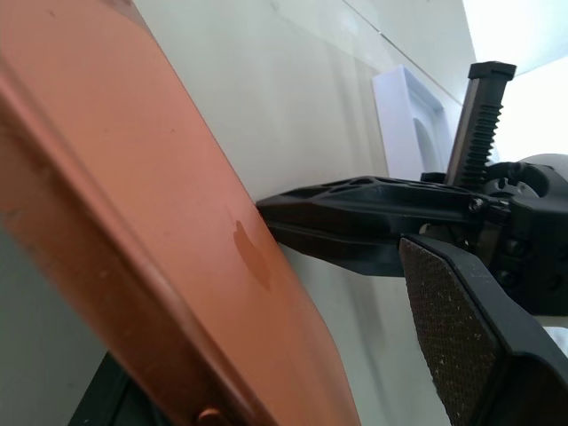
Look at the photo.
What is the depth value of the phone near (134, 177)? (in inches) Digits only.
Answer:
2.5
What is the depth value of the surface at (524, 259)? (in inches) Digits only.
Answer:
4.1
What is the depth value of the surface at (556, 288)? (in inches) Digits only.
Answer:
4.2
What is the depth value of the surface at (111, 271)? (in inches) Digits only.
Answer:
2.1
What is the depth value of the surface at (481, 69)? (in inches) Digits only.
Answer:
5.1
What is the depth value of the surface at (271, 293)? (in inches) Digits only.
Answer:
3.8
